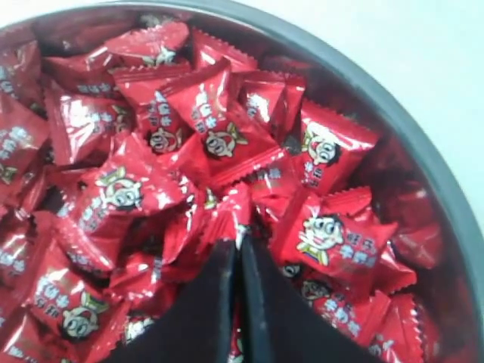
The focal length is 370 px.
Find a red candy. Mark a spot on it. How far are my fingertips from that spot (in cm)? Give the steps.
Where the fingertips would meet: pixel (239, 264), depth ≈ 12.0 cm
Red candy: pixel (153, 45), depth ≈ 14.0 cm
Forward = object depth - fingertip depth = 14.0 - 12.0 = 2.0 cm
Right of the fingertips ≈ -3.2 cm
Down from the fingertips ≈ -7.7 cm
Total distance = sqrt(forward^2 + right^2 + down^2) = sqrt(2.0^2 + (-3.2)^2 + (-7.7)^2) = 8.6 cm
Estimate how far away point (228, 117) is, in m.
0.132
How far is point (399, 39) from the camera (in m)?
0.182
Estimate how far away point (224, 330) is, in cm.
6.9
